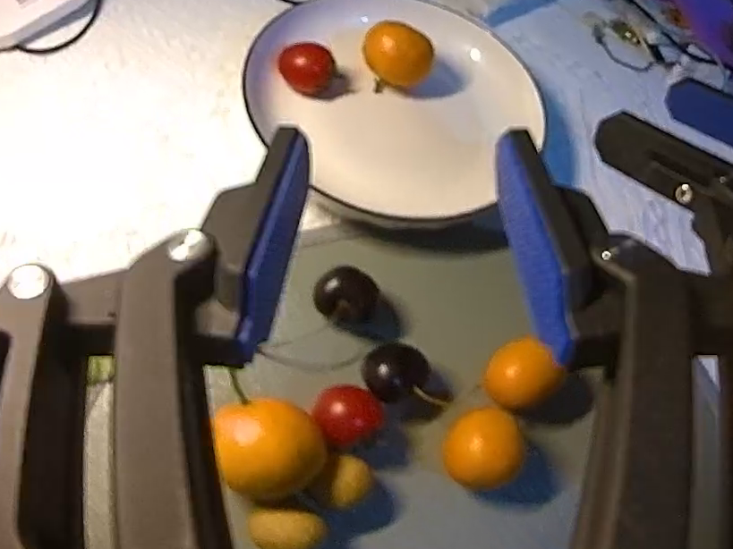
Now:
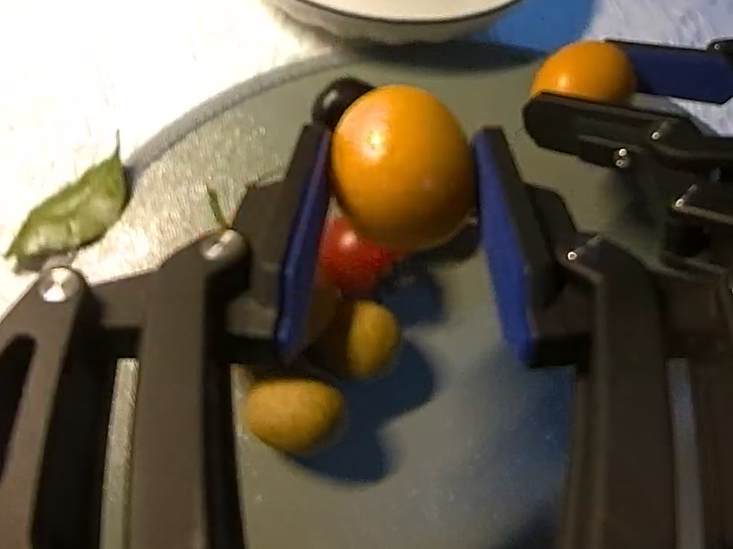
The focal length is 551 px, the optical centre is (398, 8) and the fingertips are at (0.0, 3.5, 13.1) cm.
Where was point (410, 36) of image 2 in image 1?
[404, 224]
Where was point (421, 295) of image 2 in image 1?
[391, 446]
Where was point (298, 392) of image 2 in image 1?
[292, 520]
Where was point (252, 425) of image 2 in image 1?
[254, 537]
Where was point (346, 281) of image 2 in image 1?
[333, 440]
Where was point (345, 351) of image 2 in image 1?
[330, 493]
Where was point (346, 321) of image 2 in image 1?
[334, 472]
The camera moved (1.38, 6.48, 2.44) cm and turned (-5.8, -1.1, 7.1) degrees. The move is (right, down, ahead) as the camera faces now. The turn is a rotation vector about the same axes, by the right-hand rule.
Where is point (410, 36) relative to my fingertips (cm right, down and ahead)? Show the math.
In image 1: (404, 224)
Lens distortion: too large to triangulate
Estimated depth: about 23.2 cm
Right of the camera = (x - centre x) * depth / focal length = (410 - 398) * 23.2 / 551 = 0.5 cm
Down from the camera = (y - centre y) * depth / focal length = (36 - 8) * 23.2 / 551 = 1.2 cm
Offset = (right, down, depth) - fingertips = (0.5, 1.2, 23.2) - (0.0, 3.5, 13.1) = (0.5, -2.3, 10.1) cm
Is that point where the fingertips would close? no
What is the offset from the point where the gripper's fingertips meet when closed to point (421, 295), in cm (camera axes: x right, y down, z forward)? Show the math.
In image 1: (391, 446)
Lens distortion: too large to triangulate
Estimated depth: about 16.3 cm
Right of the camera: about 0.7 cm
Down from the camera: about 9.4 cm
Offset = (right, down, depth) - fingertips = (0.7, 9.4, 16.3) - (0.0, 3.5, 13.1) = (0.7, 5.9, 3.2) cm
Is that point where the fingertips would close? no
